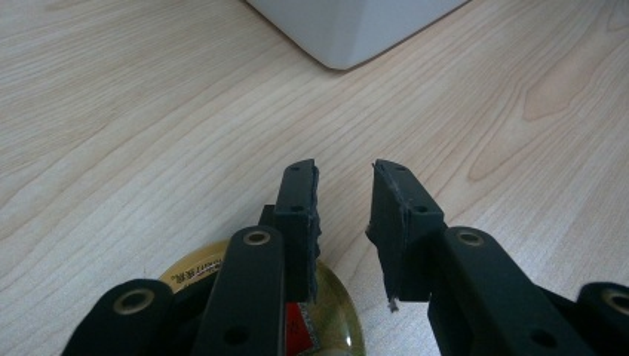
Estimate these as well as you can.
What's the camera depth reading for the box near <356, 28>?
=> It's roughly 15.0 centimeters from the lens.
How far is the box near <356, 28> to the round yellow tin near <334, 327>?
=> The distance is about 12.7 centimeters.
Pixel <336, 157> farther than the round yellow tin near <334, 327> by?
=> Something like 5.8 centimeters.
